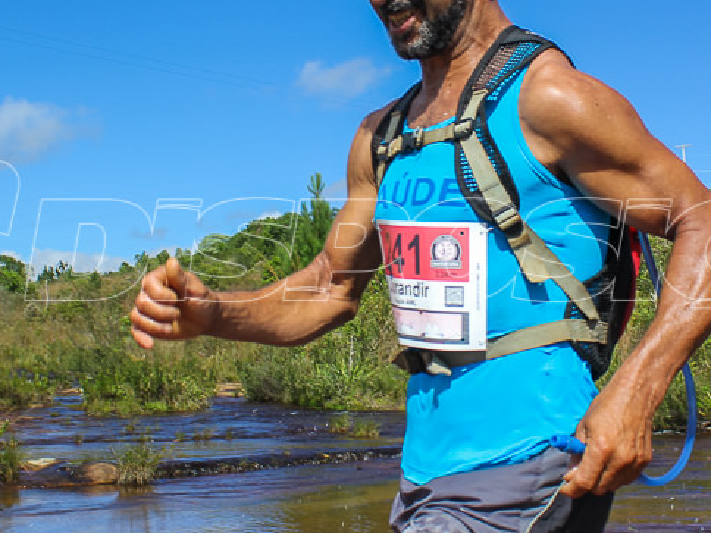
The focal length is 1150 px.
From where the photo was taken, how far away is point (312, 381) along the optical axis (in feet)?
45.8

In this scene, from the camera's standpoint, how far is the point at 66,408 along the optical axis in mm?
14277

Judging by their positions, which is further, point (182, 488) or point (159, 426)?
point (159, 426)

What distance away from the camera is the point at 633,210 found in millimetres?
2236

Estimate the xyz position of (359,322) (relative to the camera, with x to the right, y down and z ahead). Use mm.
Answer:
(54, 712, 14912)

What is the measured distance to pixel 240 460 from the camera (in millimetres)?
9258

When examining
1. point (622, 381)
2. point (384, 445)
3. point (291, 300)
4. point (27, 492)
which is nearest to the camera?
point (622, 381)

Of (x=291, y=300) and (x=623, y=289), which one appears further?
(x=291, y=300)

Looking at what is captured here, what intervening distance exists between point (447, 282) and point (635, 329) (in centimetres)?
1107

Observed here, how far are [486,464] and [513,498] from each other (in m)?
0.09

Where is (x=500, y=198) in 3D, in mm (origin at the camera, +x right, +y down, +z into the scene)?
(289, -135, 2277)

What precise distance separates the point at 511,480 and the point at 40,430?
398 inches

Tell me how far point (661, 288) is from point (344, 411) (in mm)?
11095

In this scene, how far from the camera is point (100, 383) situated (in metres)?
13.6

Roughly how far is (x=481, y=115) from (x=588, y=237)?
329mm

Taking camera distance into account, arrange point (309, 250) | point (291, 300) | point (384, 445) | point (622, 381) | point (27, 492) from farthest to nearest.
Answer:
point (309, 250), point (384, 445), point (27, 492), point (291, 300), point (622, 381)

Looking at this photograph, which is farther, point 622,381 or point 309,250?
point 309,250

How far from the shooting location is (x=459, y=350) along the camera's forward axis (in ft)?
7.71

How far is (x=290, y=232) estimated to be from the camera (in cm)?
2132

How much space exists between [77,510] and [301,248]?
41.9ft

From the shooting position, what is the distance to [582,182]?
225 centimetres

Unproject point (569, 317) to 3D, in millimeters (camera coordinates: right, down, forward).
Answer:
(428, 102, 2291)

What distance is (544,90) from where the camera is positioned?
7.32 ft
